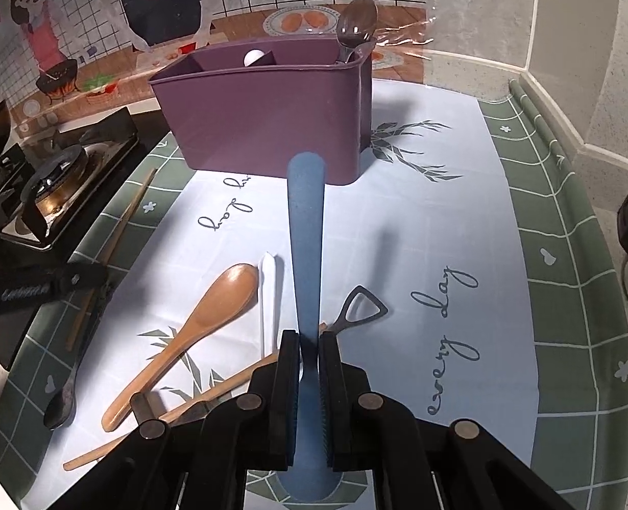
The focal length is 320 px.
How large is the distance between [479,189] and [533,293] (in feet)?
0.344

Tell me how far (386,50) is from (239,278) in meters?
0.359

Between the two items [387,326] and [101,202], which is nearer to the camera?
[387,326]

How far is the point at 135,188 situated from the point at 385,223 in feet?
0.825

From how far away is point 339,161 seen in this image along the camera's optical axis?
23.8 cm

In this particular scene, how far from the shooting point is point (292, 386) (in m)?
0.084

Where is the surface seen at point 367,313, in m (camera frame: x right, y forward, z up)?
(0.032, 0.185, -0.035)

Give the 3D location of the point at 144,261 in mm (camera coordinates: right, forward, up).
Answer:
(-138, 231, -5)

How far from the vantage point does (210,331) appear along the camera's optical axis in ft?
0.593

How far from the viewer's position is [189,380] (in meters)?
0.167

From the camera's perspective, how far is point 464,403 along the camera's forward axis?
14.3 cm

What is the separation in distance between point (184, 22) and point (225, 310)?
1.542 ft

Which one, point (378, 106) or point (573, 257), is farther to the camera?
point (378, 106)

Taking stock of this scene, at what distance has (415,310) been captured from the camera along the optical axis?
18.2 cm

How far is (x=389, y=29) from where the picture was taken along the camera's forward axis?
330 millimetres

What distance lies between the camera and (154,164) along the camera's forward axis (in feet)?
1.019

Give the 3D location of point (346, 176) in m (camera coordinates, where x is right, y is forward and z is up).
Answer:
(0.027, 0.250, 0.064)

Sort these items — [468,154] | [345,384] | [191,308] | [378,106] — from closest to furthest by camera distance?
[345,384] < [191,308] < [468,154] < [378,106]

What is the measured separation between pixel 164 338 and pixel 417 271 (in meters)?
0.173

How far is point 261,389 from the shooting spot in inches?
3.38

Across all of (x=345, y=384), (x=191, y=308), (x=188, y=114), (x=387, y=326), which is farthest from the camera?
(x=188, y=114)

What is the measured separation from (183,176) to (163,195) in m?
0.029

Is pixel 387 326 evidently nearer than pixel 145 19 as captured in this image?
Yes
